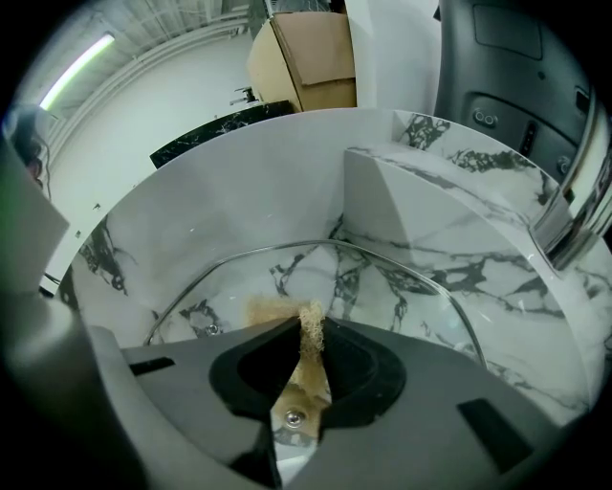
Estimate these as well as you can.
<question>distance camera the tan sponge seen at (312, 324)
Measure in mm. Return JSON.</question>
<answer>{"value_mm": 100}</answer>
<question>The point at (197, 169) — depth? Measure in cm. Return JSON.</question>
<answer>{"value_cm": 8.6}</answer>
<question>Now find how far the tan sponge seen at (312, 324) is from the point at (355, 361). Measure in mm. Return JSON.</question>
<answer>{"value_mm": 43}</answer>
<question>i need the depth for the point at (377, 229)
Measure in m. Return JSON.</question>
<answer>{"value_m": 0.150}</answer>
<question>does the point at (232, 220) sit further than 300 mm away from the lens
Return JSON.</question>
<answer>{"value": false}</answer>
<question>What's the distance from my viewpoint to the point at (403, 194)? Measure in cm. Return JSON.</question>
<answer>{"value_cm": 10.1}</answer>
